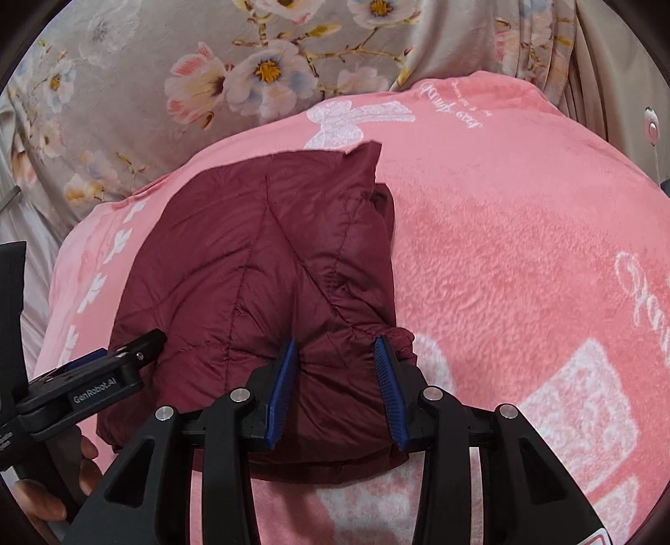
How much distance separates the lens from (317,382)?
11.5cm

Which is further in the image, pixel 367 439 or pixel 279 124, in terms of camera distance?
pixel 279 124

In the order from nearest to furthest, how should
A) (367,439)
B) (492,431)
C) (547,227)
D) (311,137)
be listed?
(492,431), (367,439), (547,227), (311,137)

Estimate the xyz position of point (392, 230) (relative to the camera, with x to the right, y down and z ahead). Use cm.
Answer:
(4.9, -4.3, 21.9)

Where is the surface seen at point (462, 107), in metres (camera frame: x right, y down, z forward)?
(0.268, -0.367, 0.413)

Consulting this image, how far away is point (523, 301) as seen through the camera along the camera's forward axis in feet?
0.47

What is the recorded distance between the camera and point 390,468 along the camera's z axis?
10.9 cm

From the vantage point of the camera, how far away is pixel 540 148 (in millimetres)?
255

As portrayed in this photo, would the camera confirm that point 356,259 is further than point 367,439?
Yes

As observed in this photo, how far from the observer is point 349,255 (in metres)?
0.13

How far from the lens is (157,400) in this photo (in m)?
0.12

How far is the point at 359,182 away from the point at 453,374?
0.13 meters

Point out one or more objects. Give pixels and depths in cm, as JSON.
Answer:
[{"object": "jacket", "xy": [260, 260], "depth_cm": 13.9}, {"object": "pink blanket", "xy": [524, 252], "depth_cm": 16.8}, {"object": "grey floral sheet", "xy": [210, 76], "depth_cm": 40.1}]

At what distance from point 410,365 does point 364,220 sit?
8.2 centimetres

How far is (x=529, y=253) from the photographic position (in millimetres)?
166

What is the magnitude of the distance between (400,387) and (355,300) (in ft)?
0.18

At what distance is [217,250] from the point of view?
0.15 meters

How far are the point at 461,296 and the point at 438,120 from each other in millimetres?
363
